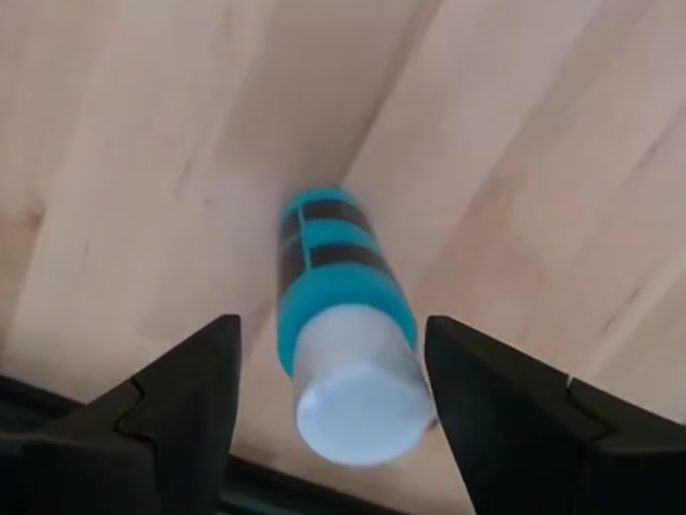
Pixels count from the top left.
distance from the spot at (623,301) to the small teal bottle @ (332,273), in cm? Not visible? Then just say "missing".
approx 15.1 centimeters
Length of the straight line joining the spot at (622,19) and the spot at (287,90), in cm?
Roughly 11.3 centimeters in a straight line.
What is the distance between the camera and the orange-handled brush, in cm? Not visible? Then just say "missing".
missing
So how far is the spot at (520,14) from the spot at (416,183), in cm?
That's roughly 6.3 centimeters.
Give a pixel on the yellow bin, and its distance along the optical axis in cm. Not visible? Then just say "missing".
missing
